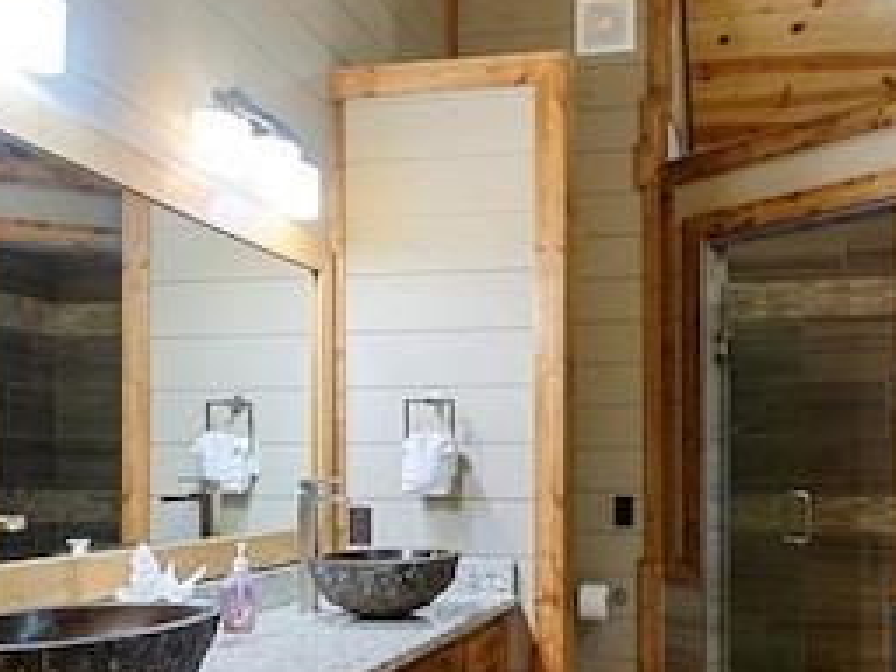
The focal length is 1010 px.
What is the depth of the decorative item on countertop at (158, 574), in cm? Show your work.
Opposite edges: (113, 594), (205, 565)
True size ~ 18.9 cm
Apparent size = sqrt((205 - 113)**2 + (594 - 565)**2) = 96 px
Depth = focal length * true size / apparent size = 1010 * 18.9 / 96 = 198.8 cm
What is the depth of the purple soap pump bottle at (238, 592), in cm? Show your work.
Opposite edges: (239, 542), (246, 632)
True size ~ 18.7 cm
Apparent size = sqrt((246 - 239)**2 + (632 - 542)**2) = 90 px
Depth = focal length * true size / apparent size = 1010 * 18.7 / 90 = 209.9 cm
